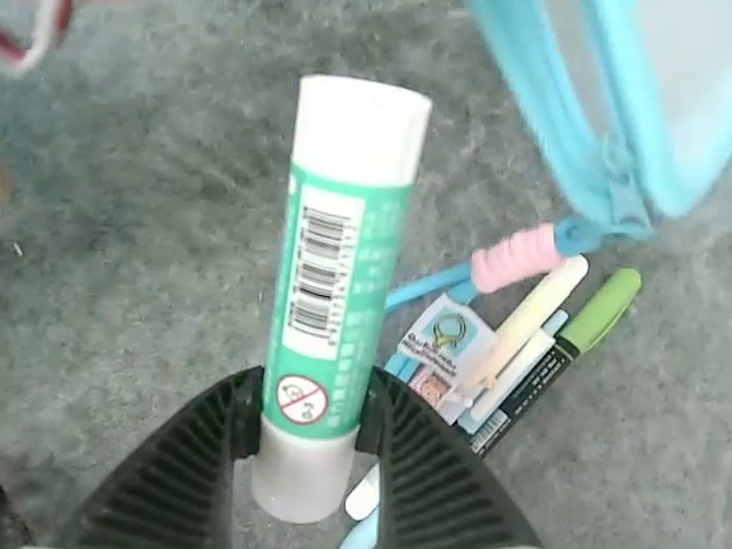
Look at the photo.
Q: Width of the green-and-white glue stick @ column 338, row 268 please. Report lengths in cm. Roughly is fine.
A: 2 centimeters
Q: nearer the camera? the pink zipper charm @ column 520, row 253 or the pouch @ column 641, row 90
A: The pouch
